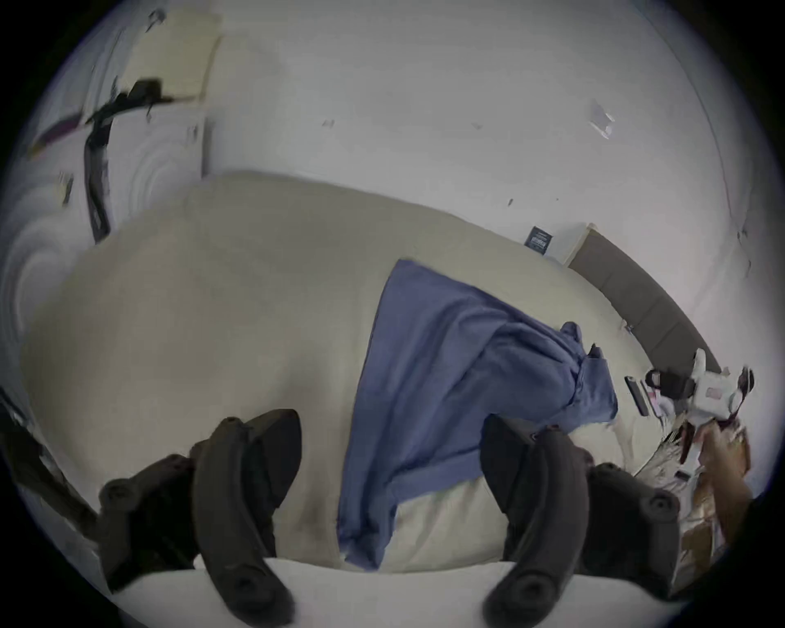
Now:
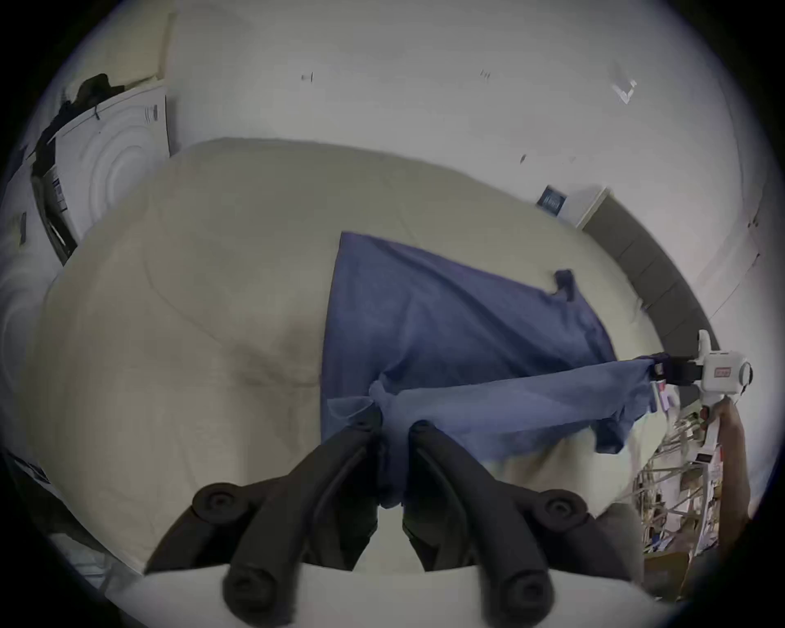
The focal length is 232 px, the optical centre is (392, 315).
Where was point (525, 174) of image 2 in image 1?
[512, 216]
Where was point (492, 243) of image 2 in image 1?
[476, 267]
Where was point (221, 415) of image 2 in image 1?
[252, 349]
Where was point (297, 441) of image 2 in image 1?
[312, 373]
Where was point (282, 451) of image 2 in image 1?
[298, 379]
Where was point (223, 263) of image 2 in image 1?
[262, 256]
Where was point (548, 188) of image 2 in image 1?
[535, 228]
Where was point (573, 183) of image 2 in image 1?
[558, 222]
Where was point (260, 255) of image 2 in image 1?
[292, 255]
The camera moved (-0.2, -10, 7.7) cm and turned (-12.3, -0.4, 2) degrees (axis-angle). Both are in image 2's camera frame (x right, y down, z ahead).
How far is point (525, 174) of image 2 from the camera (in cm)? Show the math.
In image 1: (512, 216)
Lens distortion: too large to triangulate
Estimated depth ≈ 88.3 cm
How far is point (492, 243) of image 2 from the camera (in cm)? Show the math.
In image 1: (476, 267)
Lens distortion: too large to triangulate
Estimated depth ≈ 48.7 cm
